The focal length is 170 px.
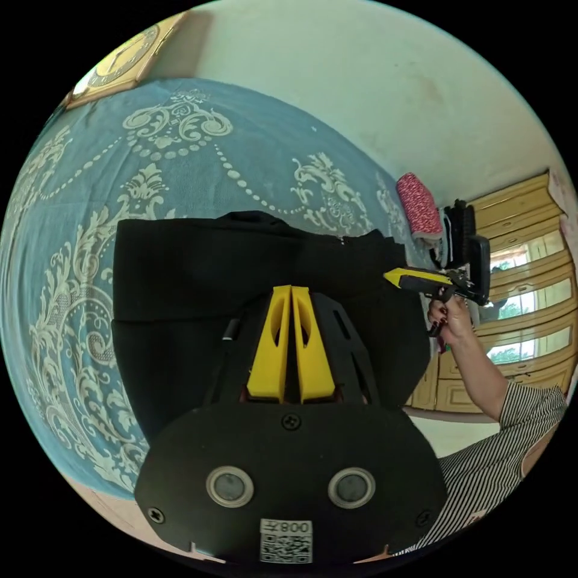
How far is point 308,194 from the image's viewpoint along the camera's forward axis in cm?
36.2

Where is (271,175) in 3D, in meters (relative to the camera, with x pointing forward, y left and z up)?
(0.311, 0.042, 0.256)

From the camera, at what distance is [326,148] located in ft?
1.537

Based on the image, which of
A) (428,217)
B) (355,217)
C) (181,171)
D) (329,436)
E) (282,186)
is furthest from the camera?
(428,217)

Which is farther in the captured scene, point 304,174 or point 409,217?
point 409,217

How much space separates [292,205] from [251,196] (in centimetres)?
9.1

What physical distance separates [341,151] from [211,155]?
565 mm

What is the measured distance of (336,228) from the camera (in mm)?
391

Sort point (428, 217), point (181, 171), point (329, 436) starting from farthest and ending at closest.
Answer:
point (428, 217) → point (181, 171) → point (329, 436)

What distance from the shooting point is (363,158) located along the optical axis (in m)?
0.652

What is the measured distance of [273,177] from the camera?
1.024ft

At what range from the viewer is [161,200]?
7.49 inches

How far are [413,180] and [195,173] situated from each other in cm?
113.3

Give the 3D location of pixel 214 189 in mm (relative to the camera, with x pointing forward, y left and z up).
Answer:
(240, 131, 179)

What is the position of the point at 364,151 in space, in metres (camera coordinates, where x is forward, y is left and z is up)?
(0.694, -0.418, 0.805)

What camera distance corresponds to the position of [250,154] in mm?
291

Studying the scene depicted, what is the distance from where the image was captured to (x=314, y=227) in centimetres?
34.7

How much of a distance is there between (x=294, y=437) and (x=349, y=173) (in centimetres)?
71.1

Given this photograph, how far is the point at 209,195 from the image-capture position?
0.770ft

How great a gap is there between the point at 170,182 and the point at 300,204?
0.263m

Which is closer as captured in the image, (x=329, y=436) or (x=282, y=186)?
(x=329, y=436)

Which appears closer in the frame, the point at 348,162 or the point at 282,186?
the point at 282,186

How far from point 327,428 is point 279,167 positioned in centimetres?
44.3
